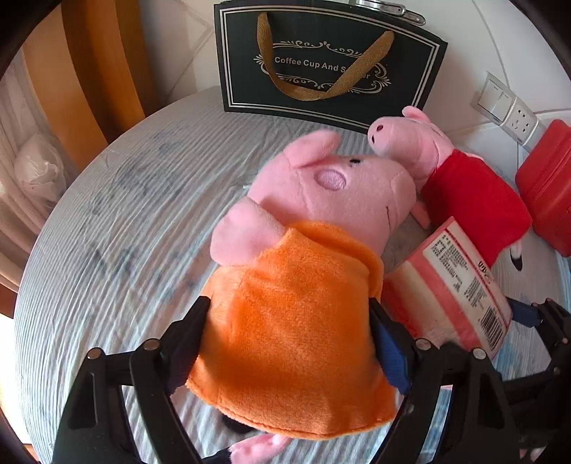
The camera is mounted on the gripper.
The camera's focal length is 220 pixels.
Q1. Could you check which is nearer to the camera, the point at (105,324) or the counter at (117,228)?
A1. the point at (105,324)

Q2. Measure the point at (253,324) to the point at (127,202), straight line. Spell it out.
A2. twenty-one centimetres

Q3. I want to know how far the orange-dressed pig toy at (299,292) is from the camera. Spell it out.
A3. eight centimetres

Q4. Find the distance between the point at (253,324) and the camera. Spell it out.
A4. eight centimetres

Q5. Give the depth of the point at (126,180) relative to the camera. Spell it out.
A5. twenty-one centimetres

